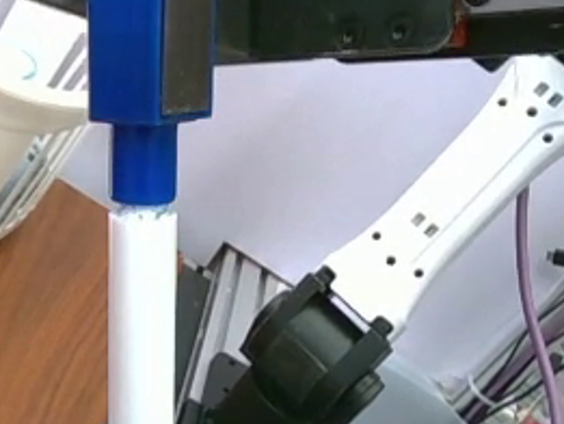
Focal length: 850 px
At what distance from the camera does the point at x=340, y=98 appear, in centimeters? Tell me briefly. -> The point at x=340, y=98 is at a depth of 80.1 centimeters.
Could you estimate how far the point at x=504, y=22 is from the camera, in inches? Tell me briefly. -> Along the camera's viewing axis, the point at x=504, y=22 is 6.9 inches out.
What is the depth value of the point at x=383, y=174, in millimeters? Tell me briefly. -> The estimated depth of the point at x=383, y=174 from the camera is 827 millimeters.
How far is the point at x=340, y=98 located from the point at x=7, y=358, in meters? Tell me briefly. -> Measured point to point, the point at x=340, y=98 and the point at x=7, y=358 are 0.405 meters apart.
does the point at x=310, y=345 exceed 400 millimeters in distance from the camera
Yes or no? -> Yes.
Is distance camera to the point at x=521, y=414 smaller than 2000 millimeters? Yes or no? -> Yes.
